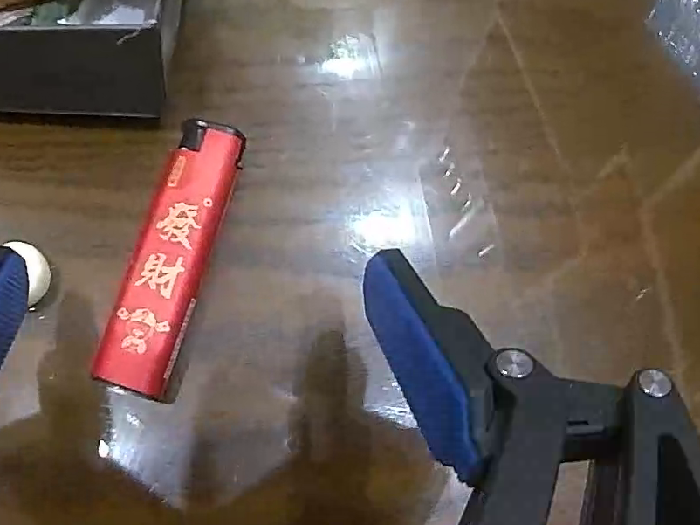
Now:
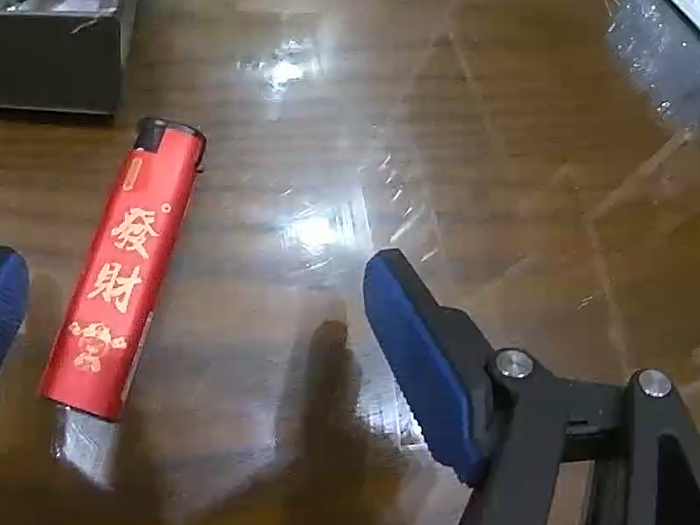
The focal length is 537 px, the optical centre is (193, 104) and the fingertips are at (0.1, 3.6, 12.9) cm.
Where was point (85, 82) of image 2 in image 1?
[130, 89]
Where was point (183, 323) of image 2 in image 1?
[228, 308]
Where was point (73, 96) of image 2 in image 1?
[121, 101]
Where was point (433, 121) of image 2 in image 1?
[487, 115]
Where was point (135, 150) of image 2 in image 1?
[180, 150]
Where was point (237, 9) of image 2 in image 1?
[288, 4]
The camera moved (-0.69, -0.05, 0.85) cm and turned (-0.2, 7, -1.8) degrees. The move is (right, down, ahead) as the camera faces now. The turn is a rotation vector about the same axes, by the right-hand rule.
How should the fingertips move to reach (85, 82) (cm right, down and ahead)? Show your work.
Same point in image 1: (130, 89)
Lens distortion: too large to triangulate
Depth ~ 14.3 cm
Right of the camera = (x - centre x) * depth / focal length = (85 - 193) * 14.3 / 537 = -2.9 cm
Down from the camera = (y - centre y) * depth / focal length = (82 - 104) * 14.3 / 537 = -0.6 cm
From the fingertips = (right, down, depth) - fingertips = (-2.9, -0.6, 14.3) - (0.1, 3.6, 12.9) = (-3.0, -4.2, 1.4) cm
Between the fingers? no
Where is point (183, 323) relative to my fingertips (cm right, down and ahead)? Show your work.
Same point in image 1: (228, 308)
Lens distortion: small
Corrected for the turn = (228, 308) rotated by (0.2, -7, 1.8) degrees = (156, 306)
Shift in x = 156 - 183 = -27 px
Pixels from centre = 156 - 193 = -37 px
Depth = (focal length * move right - pixels from centre * move ahead) / shift = (537 * (-0.69) - (-37) * 0.85) / (-27) = (-370.53 - (-31.45)) / (-27) = -339.08 / (-27) = 12.6 cm
Right of the camera ~ -0.3 cm
Down from the camera ~ 5.4 cm
From the fingertips = (right, down, depth) - fingertips = (-0.3, 5.4, 12.6) - (0.1, 3.6, 12.9) = (-0.4, 1.8, -0.3) cm
Between the fingers? maybe
